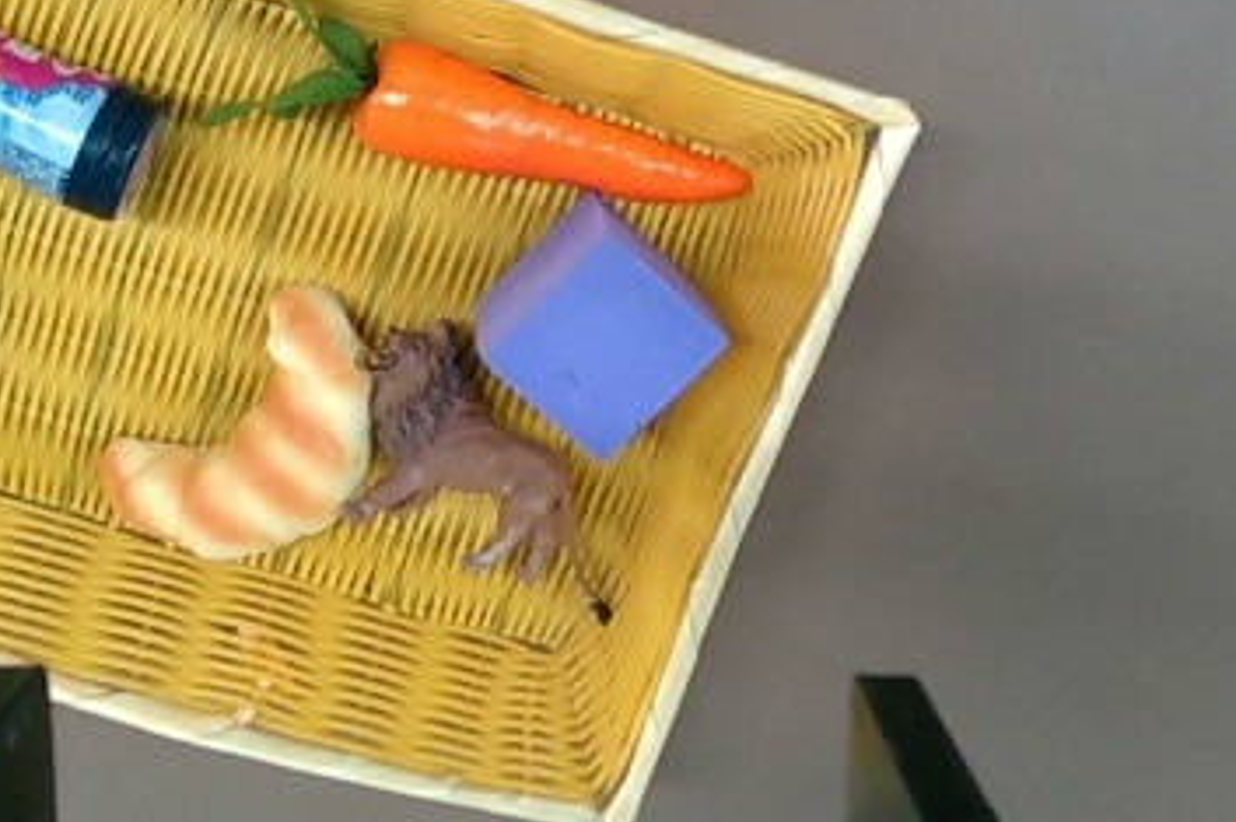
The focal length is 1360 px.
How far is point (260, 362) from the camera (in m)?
0.519
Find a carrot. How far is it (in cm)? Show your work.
Location: (432, 110)
Opposite edges: (333, 61), (747, 179)
Apparent span = √((747 − 333)² + (179 − 61)²) = 430 px
Real span ≈ 15.4 cm
Distance = focal length × real span ÷ apparent span = 1360 × 15.4 ÷ 430 = 48.7 cm
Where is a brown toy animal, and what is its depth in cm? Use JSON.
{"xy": [442, 442], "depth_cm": 49.9}
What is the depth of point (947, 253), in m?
0.519
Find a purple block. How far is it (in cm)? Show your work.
Location: (596, 327)
Opposite edges: (523, 257), (667, 400)
Apparent span = √((667 − 523)² + (400 − 257)²) = 203 px
Real span ≈ 7.3 cm
Distance = focal length × real span ÷ apparent span = 1360 × 7.3 ÷ 203 = 48.9 cm
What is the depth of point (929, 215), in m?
0.516
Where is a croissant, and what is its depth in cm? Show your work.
Location: (246, 494)
Opposite edges: (164, 537), (363, 350)
Apparent span = √((363 − 164)² + (537 − 350)²) = 273 px
Real span ≈ 10.3 cm
Distance = focal length × real span ÷ apparent span = 1360 × 10.3 ÷ 273 = 51.3 cm
